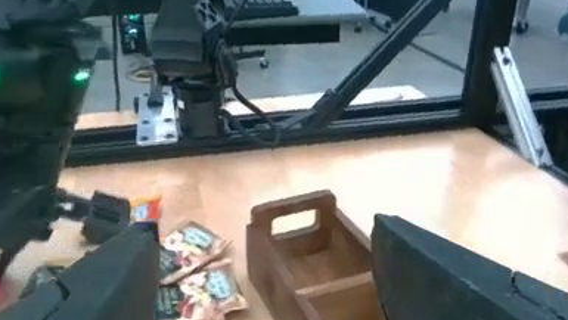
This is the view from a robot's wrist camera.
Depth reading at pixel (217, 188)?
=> Depth: 51.2 centimetres.
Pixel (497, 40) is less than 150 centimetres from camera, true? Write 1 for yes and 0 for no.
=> 1
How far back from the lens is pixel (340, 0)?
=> Roughly 116.5 centimetres.
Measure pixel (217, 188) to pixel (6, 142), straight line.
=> Somewhere around 24.8 centimetres.
